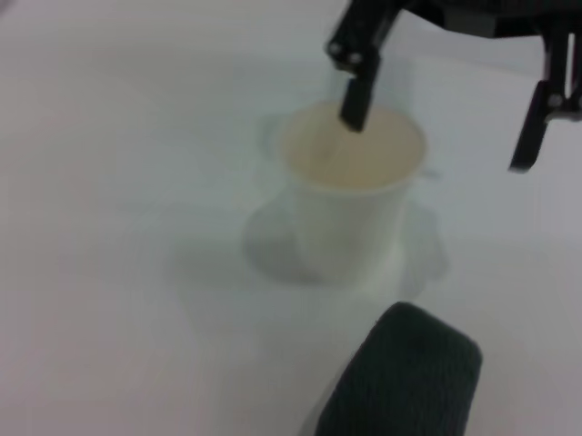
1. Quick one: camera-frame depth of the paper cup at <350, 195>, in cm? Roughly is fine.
23 cm
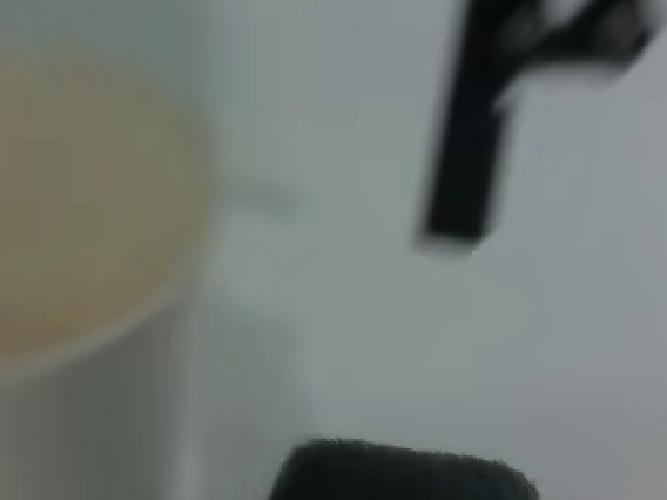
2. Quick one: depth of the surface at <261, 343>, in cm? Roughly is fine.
28 cm
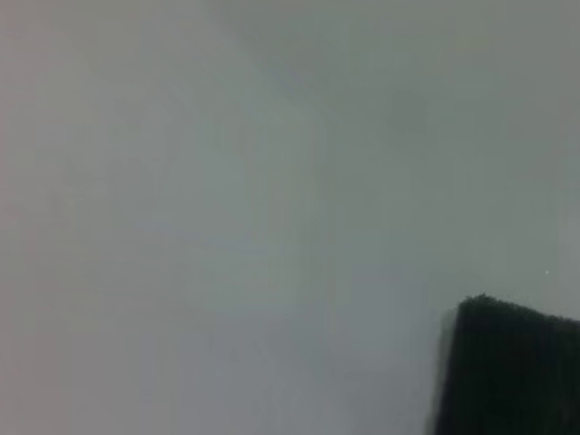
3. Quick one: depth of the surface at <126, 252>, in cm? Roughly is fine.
23 cm
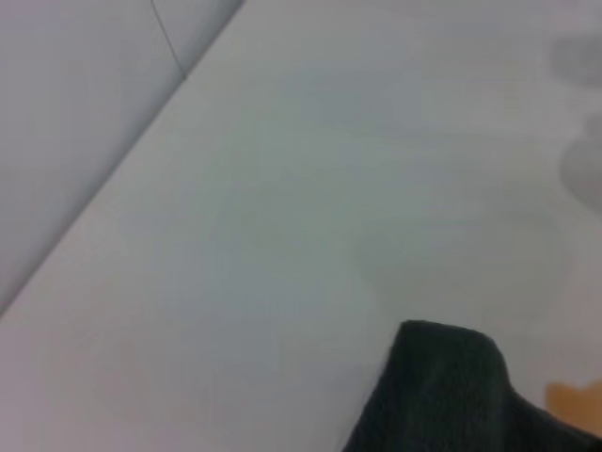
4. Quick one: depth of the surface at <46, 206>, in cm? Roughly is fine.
36 cm
